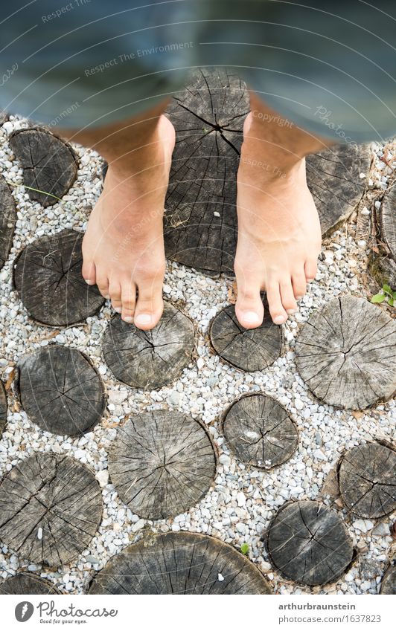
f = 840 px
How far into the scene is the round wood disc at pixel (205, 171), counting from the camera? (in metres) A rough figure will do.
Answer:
Maybe 1.00 m.
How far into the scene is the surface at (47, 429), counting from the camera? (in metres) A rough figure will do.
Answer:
Maybe 0.98 m.
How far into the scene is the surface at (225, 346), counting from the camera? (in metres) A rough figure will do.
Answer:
Maybe 0.99 m.
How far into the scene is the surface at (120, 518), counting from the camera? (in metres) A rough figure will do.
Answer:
Maybe 0.97 m.
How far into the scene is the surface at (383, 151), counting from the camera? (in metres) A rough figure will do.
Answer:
Maybe 1.04 m.
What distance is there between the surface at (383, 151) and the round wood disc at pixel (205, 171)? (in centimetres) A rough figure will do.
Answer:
The distance is about 23 cm.
